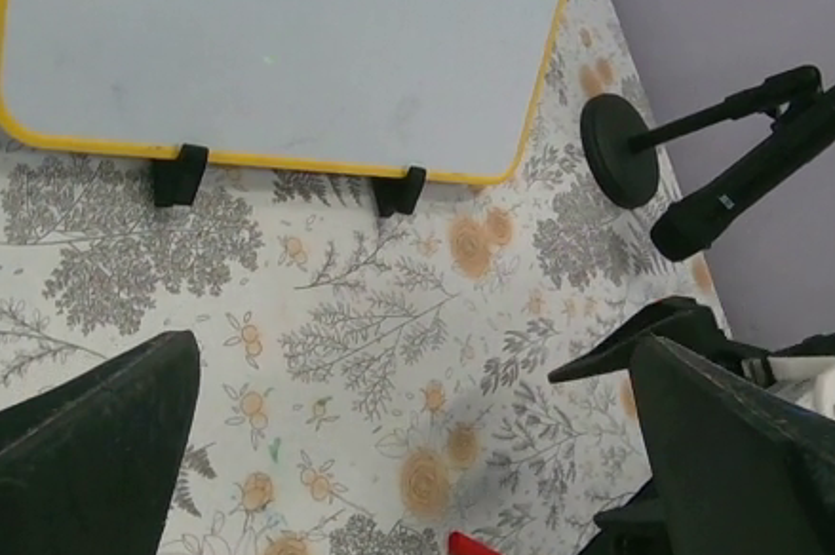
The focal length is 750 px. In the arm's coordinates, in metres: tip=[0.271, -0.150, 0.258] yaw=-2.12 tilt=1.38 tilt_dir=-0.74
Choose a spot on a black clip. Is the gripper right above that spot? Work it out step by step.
Black clip: pixel (174, 177)
Where the gripper would land: (21, 472)
Gap right in the picture ≈ 0.030 m
Gap up in the picture ≈ 0.139 m
Picture right, in the arm's axes = (cos(yaw), sin(yaw)) = (cos(-2.12), sin(-2.12)) = (-0.522, -0.853)
Picture up, in the arm's axes = (-sin(yaw), cos(yaw)) = (0.853, -0.522)
Move = gap right · picture right + gap up · picture up = 0.030 · (-0.522, -0.853) + 0.139 · (0.853, -0.522) = (0.103, -0.098) m
Goal = tip + move = (0.271, -0.150) + (0.103, -0.098) = (0.374, -0.248) m
Length of the move = √(0.103² + (-0.098)²) = 0.142 m
Lined up (within 0.02 m)? 0.142 ≥ 0.02, so no
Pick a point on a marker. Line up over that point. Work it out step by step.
Marker: pixel (465, 548)
Where the gripper would land: (21, 472)
Gap right in the picture ≈ 0.257 m
Gap up in the picture ≈ -0.018 m
Picture right, in the arm's axes = (cos(yaw), sin(yaw)) = (cos(-2.12), sin(-2.12)) = (-0.522, -0.853)
Picture up, in the arm's axes = (-sin(yaw), cos(yaw)) = (0.853, -0.522)
Move = gap right · picture right + gap up · picture up = 0.257 · (-0.522, -0.853) + (-0.018) · (0.853, -0.522) = (-0.150, -0.210) m
Goal = tip + move = (0.271, -0.150) + (-0.150, -0.210) = (0.121, -0.360) m
Length of the move = √((-0.150)² + (-0.210)²) = 0.258 m
Lined up before the move (within 0.02 m)? 0.258 ≥ 0.02, so no
